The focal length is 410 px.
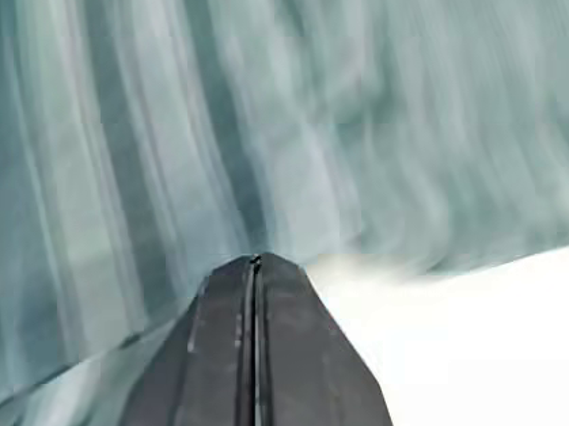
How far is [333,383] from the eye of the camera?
5.9cm

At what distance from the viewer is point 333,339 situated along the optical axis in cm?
6.5

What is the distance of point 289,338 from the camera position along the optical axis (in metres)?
0.06

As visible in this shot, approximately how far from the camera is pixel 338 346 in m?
0.06

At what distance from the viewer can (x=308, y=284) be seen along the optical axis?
3.06 inches

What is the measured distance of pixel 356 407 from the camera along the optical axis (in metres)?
0.06

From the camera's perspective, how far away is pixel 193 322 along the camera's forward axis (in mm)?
67

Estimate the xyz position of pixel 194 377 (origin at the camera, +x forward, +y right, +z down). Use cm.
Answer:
(5.9, -1.3, 2.4)

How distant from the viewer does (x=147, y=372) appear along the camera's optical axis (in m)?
0.06

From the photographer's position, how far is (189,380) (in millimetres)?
59

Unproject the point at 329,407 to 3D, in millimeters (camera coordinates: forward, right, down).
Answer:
(56, 6, 27)
